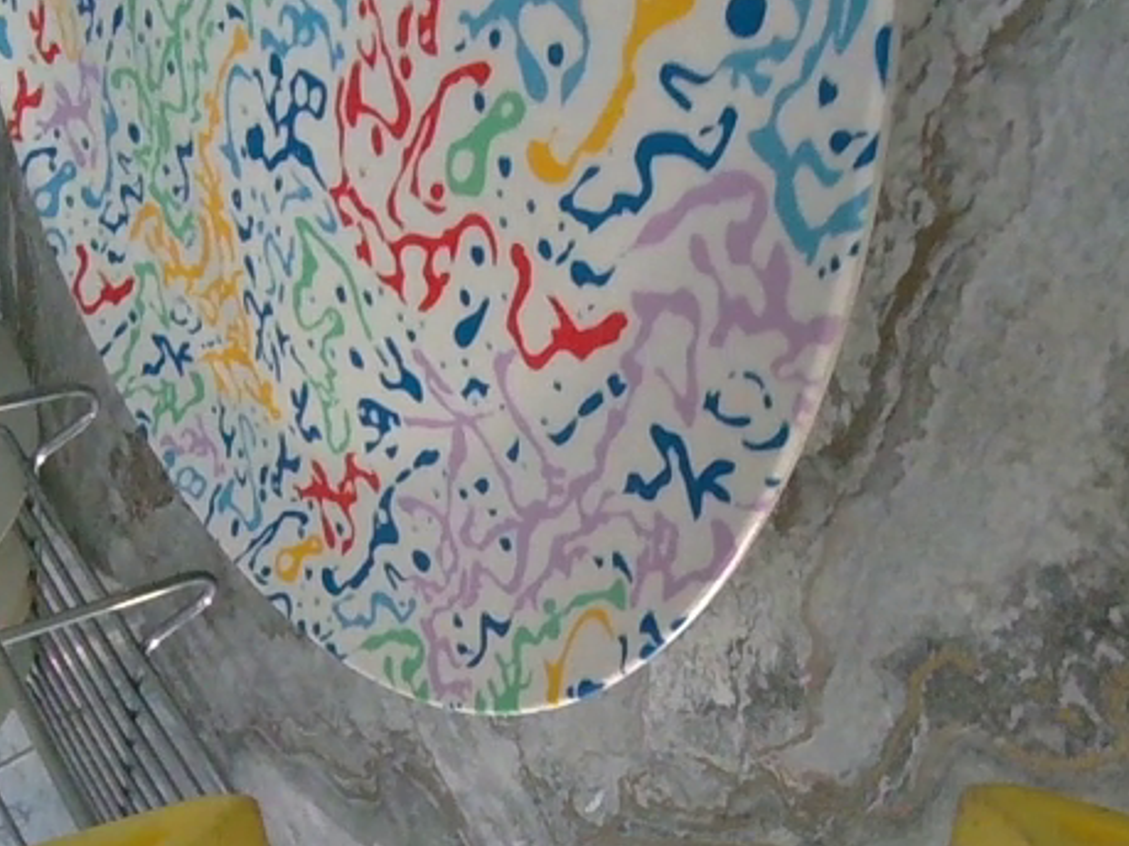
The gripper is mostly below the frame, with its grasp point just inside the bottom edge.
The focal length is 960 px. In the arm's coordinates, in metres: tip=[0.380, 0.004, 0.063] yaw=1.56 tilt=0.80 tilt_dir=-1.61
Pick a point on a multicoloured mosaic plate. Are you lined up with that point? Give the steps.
Multicoloured mosaic plate: pixel (453, 200)
Spot straight below the gripper: (876, 636)
Offset right in the image ≈ -0.073 m
Offset up in the image ≈ 0.049 m
Image right, in the arm's axes = (cos(yaw), sin(yaw)) = (cos(1.56), sin(1.56)) = (0.011, 1.000)
Image up, in the arm's axes = (-sin(yaw), cos(yaw)) = (-1.000, 0.011)
Move = offset right · image right + offset up · image up = -0.073 · (0.011, 1.000) + 0.049 · (-1.000, 0.011) = (-0.050, -0.072) m
New position = tip + move = (0.380, 0.004) + (-0.050, -0.072) = (0.330, -0.068) m
Distance to move = √((-0.050)² + (-0.072)²) = 0.088 m
Lined up (within 0.02 m)? 0.088 ≥ 0.02, so no
